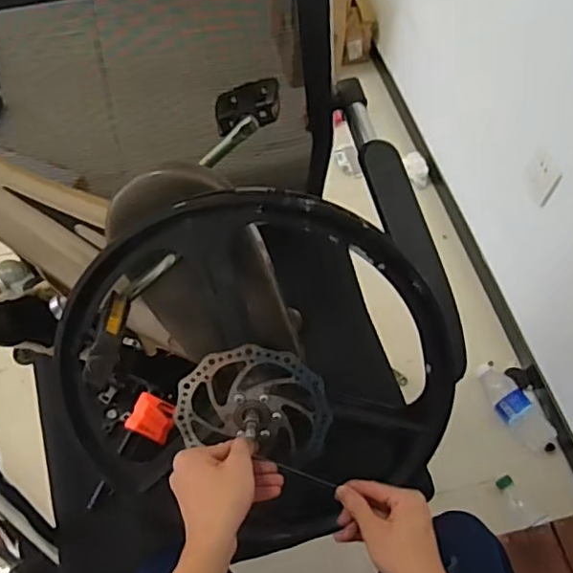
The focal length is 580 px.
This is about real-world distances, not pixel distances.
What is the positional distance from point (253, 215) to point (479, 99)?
37.70 inches

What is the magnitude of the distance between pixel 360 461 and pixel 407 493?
11.8cm

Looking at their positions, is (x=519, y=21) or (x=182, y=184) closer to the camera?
(x=182, y=184)

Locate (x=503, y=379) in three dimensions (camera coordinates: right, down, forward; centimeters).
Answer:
(46.4, 20.3, 123.5)

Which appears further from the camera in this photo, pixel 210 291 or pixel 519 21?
pixel 519 21

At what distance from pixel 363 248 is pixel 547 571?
0.680 meters

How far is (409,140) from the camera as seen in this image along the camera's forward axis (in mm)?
1704

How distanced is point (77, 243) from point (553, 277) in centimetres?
91.3

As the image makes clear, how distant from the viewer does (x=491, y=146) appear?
1.305 meters

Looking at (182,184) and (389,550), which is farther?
(182,184)

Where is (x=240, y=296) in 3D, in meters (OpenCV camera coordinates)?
(-0.046, 0.012, 0.581)

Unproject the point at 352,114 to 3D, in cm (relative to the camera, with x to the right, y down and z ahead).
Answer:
(7.8, -20.1, 73.6)

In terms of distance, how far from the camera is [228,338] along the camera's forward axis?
58.8 cm

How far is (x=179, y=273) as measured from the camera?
1.947 ft

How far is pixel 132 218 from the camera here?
0.569 meters

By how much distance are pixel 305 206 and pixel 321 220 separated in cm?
2.5

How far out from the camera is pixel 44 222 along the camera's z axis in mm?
615

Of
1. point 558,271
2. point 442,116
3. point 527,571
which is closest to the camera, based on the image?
point 527,571

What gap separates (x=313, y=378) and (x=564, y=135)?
2.601 ft

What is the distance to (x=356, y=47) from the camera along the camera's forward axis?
1812 mm

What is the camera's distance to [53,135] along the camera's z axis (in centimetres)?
175.6

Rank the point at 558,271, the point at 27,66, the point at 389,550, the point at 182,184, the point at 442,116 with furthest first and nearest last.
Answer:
the point at 27,66, the point at 442,116, the point at 558,271, the point at 182,184, the point at 389,550

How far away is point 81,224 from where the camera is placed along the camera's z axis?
624mm
